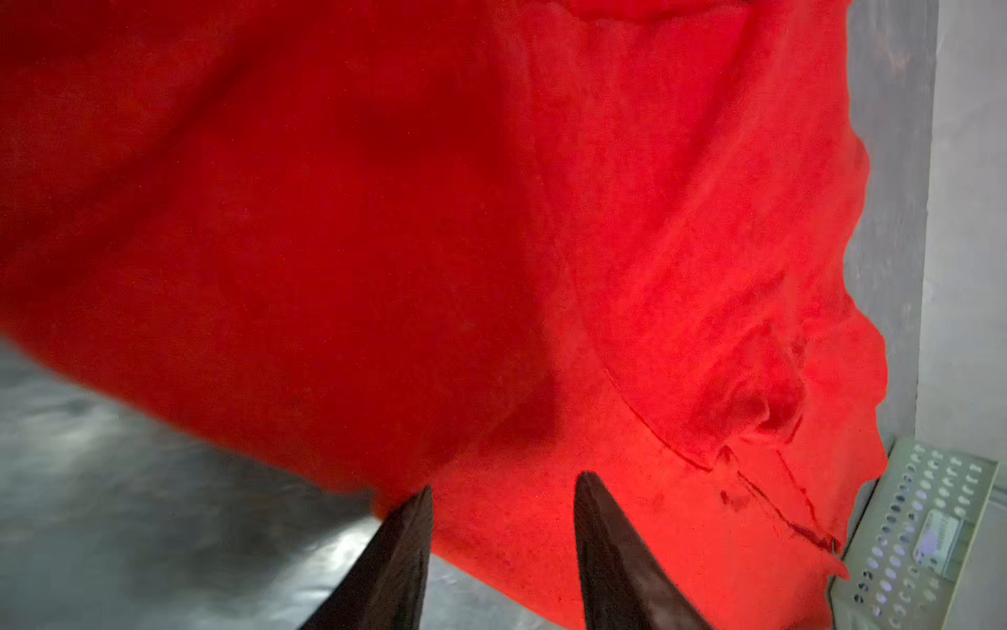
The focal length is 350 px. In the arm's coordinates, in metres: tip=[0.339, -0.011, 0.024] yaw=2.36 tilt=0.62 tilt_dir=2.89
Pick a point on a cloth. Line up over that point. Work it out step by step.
Cloth: at (449, 243)
Going straight down, the gripper lands at: (481, 482)
Gap right in the image ≈ -0.008 m
Gap up in the image ≈ 0.064 m
Image right, in the arm's axes = (cos(yaw), sin(yaw)) = (cos(2.36), sin(2.36)) = (-0.710, 0.704)
Image up, in the arm's axes = (-sin(yaw), cos(yaw)) = (-0.704, -0.710)
Move = gap right × image right + gap up × image up = -0.008 × (-0.710, 0.704) + 0.064 × (-0.704, -0.710) = (-0.039, -0.051) m
Goal = tip + move = (0.339, -0.011) + (-0.039, -0.051) = (0.300, -0.062) m
Length of the move = √((-0.039)² + (-0.051)²) = 0.064 m
Lined up before the move (within 0.02 m)? 0.064 ≥ 0.02, so no
